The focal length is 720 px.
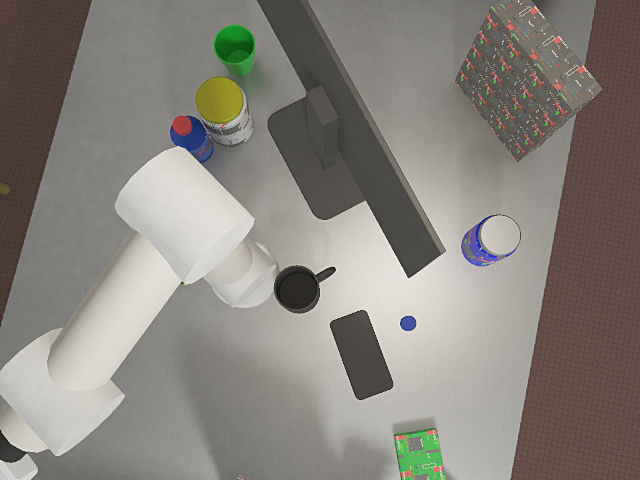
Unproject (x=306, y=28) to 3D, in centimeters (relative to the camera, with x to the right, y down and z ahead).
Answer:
(-1.8, -27.4, 93.7)

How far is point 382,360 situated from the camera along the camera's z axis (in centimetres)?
124.9

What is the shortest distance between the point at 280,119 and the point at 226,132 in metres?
0.132

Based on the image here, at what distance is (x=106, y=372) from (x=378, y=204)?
499mm

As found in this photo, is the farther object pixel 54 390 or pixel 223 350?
pixel 223 350

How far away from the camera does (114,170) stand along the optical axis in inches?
51.50

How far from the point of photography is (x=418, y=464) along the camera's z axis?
1207mm

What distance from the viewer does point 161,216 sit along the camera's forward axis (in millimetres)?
666

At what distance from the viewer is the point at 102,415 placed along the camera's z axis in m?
0.781

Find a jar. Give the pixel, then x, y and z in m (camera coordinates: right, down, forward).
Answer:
(491, 240), at (0.269, 0.001, 1.133)

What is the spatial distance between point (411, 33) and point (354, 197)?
0.330 meters

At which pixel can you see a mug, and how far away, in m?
[299,288], 1.271 m

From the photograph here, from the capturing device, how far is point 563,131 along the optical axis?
1.311 m

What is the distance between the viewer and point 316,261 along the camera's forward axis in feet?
4.205

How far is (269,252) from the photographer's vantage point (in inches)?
49.20

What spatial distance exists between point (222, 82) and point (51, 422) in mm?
637

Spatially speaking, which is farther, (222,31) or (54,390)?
(222,31)

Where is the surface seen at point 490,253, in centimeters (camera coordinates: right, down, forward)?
(26.9, 2.1, 113.7)

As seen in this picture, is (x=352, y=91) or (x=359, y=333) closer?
(x=352, y=91)
